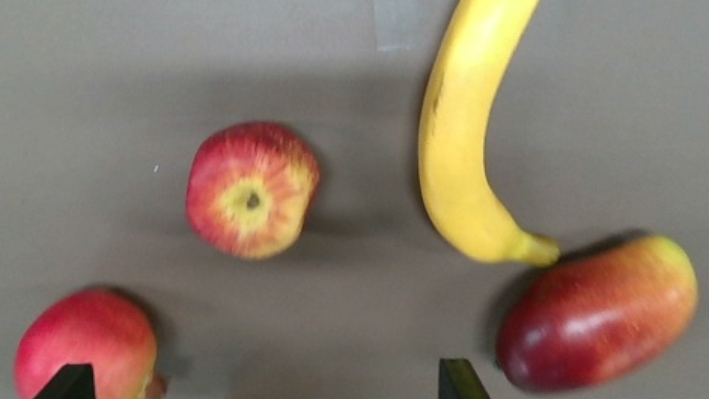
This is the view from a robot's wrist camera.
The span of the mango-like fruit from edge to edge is 6.6 cm.
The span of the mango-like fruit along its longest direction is 11.5 cm.
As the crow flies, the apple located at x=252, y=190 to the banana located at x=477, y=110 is 12.4 cm.
